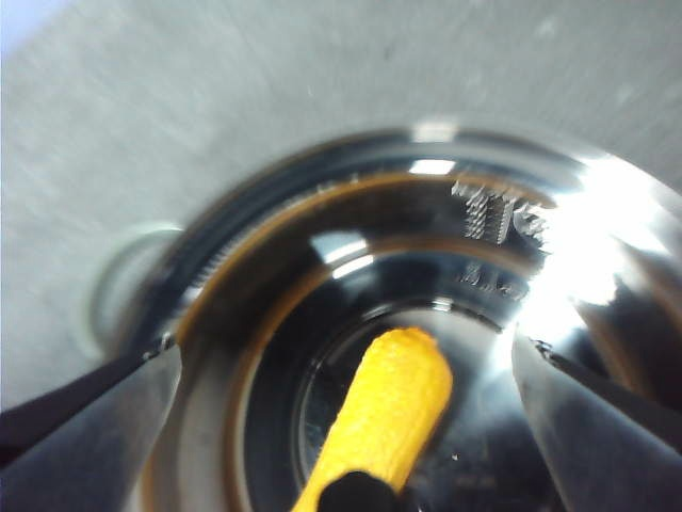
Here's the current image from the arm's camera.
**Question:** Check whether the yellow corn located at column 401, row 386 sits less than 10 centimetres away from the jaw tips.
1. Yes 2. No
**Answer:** 1.

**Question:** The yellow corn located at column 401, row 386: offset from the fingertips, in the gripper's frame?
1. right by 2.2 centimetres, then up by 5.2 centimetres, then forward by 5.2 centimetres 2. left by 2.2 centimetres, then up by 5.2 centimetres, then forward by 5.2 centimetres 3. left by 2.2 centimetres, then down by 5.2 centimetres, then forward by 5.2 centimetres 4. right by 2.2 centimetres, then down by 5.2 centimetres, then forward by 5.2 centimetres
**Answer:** 4.

